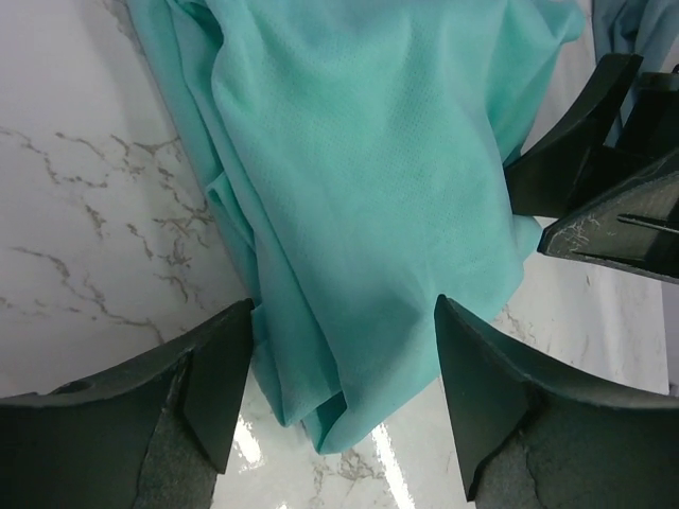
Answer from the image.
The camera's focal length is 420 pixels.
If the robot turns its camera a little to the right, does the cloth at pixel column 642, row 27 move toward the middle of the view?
yes
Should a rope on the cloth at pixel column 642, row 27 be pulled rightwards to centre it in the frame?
no
